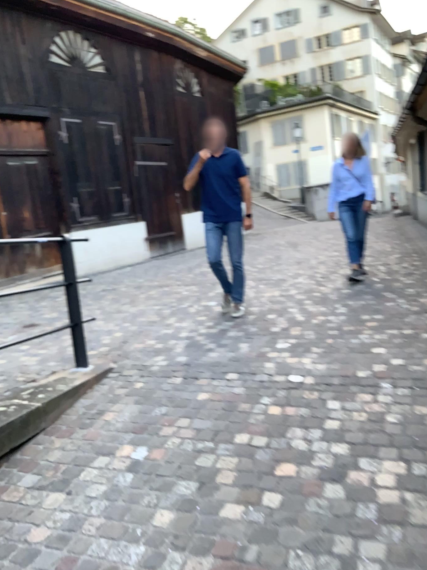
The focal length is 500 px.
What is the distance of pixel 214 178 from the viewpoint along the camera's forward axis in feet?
15.2

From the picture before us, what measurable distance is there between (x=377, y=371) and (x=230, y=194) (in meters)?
2.19

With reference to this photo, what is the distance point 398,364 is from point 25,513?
7.52 feet

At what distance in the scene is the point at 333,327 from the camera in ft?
13.6

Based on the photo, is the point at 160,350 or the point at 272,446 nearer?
the point at 272,446

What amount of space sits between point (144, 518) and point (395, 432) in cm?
125

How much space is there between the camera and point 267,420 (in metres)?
2.73

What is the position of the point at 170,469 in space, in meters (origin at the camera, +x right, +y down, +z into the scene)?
(-0.21, 0.87, 2.39)

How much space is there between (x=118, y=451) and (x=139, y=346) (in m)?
1.58

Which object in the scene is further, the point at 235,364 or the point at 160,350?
the point at 160,350

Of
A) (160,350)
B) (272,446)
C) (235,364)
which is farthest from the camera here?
(160,350)

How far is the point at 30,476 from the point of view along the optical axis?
250 cm

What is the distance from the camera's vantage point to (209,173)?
4635 mm

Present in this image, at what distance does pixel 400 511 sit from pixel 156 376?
76.2 inches

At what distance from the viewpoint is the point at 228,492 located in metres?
2.17

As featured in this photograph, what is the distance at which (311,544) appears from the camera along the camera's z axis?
5.95 ft

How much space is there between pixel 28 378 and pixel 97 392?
0.60m

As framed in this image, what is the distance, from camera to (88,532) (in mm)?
2033

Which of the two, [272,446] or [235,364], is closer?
[272,446]

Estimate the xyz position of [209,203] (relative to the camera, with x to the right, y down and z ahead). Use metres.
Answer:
(-0.04, -0.76, 4.70)

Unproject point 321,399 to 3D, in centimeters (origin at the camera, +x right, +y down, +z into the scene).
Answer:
(61, 65, 287)

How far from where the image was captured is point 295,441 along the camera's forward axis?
249cm

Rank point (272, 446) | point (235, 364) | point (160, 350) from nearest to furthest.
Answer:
point (272, 446) < point (235, 364) < point (160, 350)
